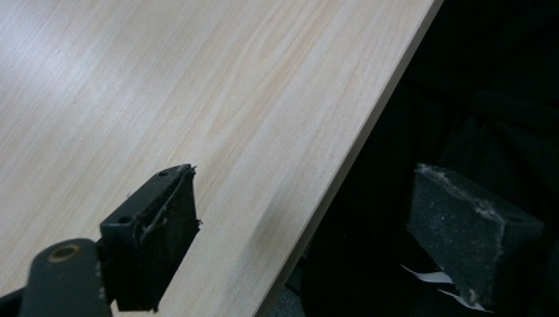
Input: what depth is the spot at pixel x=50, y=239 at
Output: 161mm
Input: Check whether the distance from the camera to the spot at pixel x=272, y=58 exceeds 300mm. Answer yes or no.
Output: No
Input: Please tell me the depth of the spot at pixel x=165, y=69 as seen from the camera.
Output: 174mm
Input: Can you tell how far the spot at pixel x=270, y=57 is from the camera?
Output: 149mm
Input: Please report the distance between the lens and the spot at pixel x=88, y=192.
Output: 163mm
